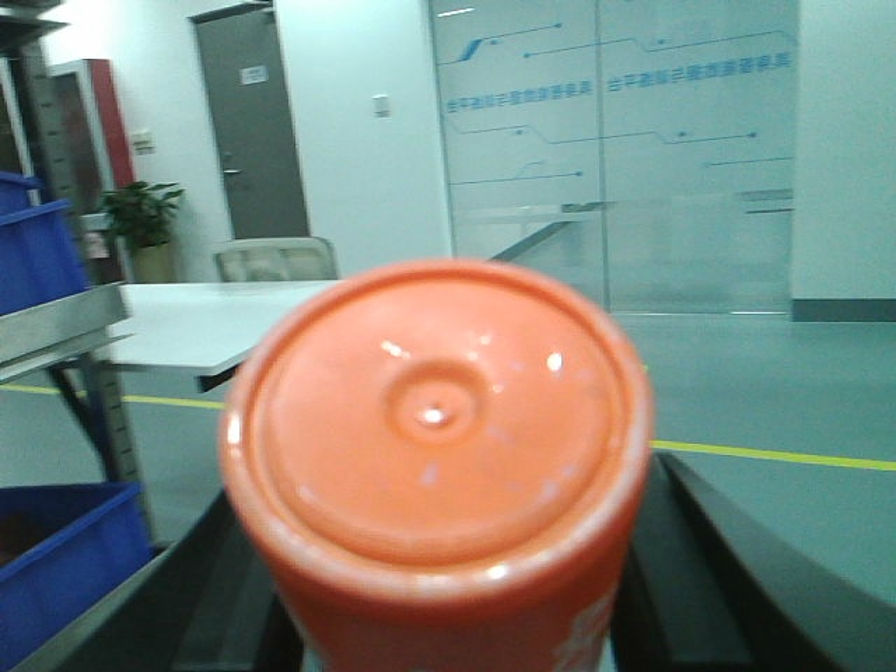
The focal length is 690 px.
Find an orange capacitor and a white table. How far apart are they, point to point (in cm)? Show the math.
Orange capacitor: pixel (437, 448), depth ≈ 7.7 cm
White table: pixel (212, 326), depth ≈ 164.3 cm
Gap in the image plane ≈ 55.4 cm
Depth gap = 164.3 - 7.7 = 156.6 cm
Distance = sqrt(gap in the image plane^2 + depth gap^2) = sqrt(55.4^2 + 156.6^2) = 166.1 cm
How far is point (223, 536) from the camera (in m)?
0.091
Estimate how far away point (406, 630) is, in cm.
7.0
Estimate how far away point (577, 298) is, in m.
0.088
